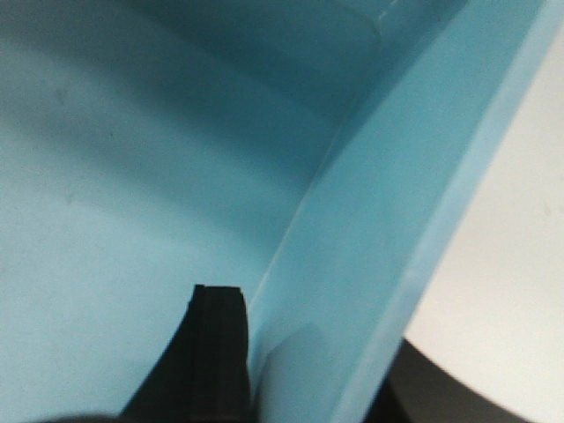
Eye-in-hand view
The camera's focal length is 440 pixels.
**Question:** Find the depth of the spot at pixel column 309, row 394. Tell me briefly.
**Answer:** It's about 8 centimetres away.

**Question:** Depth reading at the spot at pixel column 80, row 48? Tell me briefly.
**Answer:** I'd estimate 17 centimetres.

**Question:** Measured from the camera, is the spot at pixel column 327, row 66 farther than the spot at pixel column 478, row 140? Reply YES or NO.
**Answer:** YES

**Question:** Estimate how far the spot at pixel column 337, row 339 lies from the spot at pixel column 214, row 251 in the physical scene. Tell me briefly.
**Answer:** It comes to 11 centimetres.

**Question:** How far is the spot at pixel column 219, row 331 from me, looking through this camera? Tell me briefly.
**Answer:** 9 centimetres or so.

